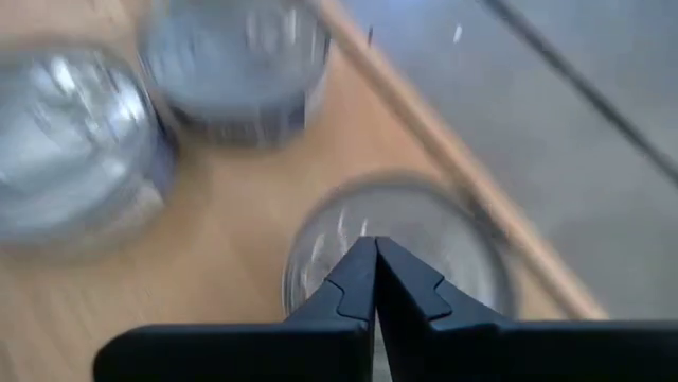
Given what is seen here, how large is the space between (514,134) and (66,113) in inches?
30.86

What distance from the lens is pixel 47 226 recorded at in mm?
122

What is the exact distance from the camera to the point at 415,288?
0.07 meters

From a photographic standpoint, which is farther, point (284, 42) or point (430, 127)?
point (430, 127)

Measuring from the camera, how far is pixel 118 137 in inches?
5.47

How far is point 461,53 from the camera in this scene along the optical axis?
822mm

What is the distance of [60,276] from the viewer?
145 mm

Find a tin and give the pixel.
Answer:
(425, 239)

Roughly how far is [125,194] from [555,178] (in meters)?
0.79

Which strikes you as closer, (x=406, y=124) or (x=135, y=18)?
(x=406, y=124)

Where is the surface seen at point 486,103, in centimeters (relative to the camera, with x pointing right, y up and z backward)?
(31.8, 19.8, -77.2)

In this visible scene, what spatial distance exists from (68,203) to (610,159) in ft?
3.09

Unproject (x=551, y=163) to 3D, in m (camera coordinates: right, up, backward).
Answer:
(0.441, 0.059, -0.734)

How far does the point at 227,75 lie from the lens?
0.15 metres

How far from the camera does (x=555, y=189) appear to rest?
71.0cm

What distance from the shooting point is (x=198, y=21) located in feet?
0.54

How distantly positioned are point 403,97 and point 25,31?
0.27m
